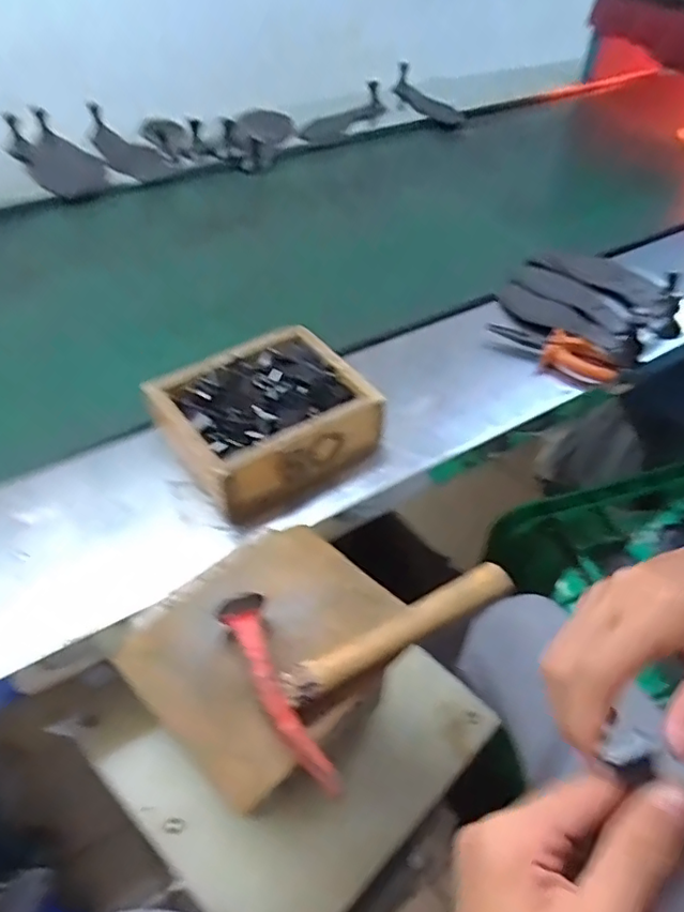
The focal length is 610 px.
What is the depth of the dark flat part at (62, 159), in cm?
102.5
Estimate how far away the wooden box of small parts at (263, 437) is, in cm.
59.3
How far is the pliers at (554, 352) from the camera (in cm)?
71.2
